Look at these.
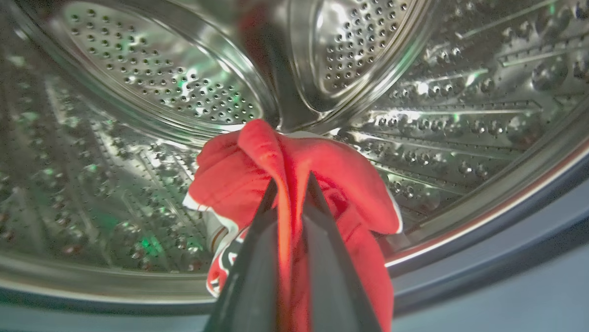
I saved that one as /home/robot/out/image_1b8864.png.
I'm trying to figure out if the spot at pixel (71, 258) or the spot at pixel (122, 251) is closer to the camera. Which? The spot at pixel (71, 258)
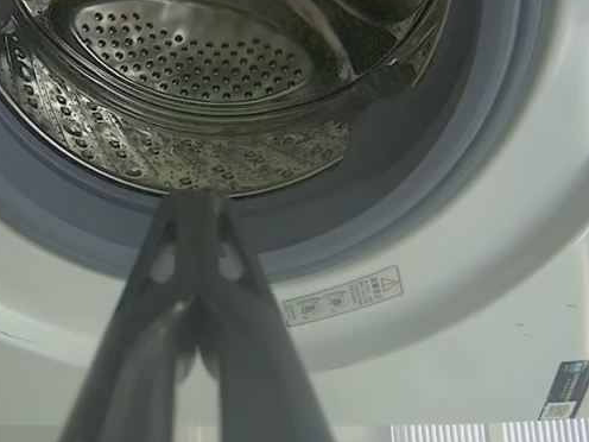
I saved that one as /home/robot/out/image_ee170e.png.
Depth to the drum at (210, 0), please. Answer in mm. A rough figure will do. 662mm
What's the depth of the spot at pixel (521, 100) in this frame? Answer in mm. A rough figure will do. 325mm
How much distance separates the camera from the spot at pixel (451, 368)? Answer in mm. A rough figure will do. 427mm
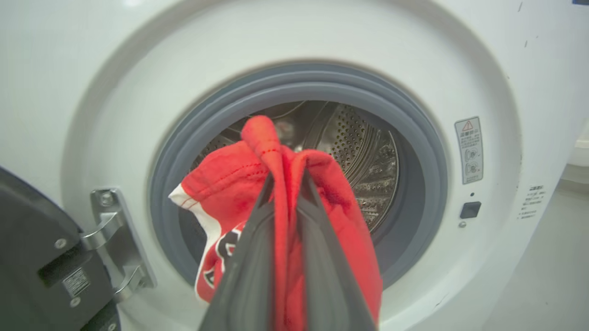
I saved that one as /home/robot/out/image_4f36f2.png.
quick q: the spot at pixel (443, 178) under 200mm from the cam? No
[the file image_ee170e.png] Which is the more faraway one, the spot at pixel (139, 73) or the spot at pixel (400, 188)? The spot at pixel (139, 73)
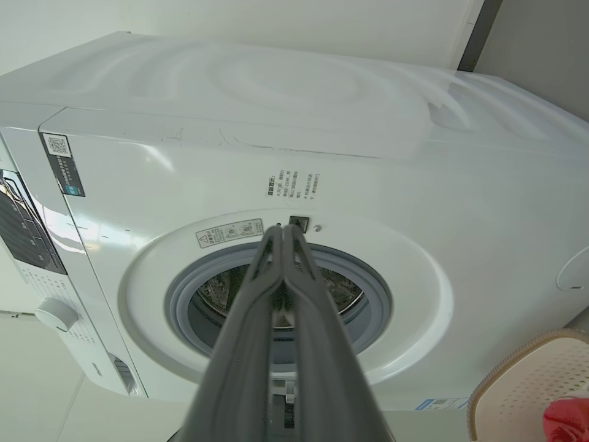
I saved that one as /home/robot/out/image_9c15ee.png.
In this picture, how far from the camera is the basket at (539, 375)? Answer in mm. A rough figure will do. 455mm
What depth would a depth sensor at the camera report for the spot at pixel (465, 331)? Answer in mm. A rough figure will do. 472mm
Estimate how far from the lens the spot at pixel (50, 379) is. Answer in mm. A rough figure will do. 1037mm
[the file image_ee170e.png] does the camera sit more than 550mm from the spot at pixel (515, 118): No
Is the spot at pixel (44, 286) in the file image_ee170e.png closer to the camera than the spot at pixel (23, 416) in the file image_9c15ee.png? Yes
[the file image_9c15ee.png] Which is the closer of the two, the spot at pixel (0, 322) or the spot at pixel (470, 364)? The spot at pixel (470, 364)
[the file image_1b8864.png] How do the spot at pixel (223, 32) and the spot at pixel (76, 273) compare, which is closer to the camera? The spot at pixel (76, 273)
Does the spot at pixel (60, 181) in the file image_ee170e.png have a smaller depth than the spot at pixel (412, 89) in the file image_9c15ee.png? Yes
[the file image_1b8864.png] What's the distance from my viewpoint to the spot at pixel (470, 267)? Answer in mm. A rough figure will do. 148mm
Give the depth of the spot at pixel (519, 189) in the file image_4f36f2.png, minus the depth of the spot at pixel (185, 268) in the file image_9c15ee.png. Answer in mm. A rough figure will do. -140mm
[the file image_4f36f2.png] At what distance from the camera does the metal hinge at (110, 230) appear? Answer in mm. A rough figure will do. 225mm
